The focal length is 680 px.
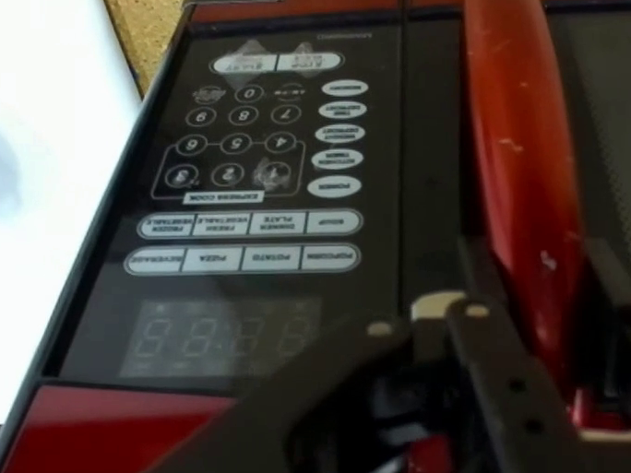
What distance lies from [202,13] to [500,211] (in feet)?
0.619

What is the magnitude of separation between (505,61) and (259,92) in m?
0.110

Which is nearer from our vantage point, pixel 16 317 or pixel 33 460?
pixel 33 460

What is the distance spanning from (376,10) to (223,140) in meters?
0.091

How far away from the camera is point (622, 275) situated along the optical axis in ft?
0.464

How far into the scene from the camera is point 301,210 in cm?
21.8

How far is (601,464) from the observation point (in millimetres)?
88

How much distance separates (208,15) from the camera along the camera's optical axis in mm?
293

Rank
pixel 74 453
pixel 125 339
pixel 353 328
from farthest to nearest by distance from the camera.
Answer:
pixel 125 339, pixel 74 453, pixel 353 328

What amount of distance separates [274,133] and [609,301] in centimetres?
14.1

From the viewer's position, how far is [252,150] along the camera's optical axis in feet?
0.787

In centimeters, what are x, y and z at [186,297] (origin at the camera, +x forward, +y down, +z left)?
(20.2, 1.7, 3.6)

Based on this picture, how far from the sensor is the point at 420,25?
0.273 m

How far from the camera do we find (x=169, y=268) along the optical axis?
0.211 metres

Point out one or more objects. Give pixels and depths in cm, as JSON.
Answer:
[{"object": "red handle", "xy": [517, 114], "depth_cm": 16.5}]

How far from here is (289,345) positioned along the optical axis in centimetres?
18.6

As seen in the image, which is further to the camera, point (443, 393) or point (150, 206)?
point (150, 206)

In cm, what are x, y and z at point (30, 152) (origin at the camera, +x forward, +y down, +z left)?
(47.5, -5.6, 18.5)
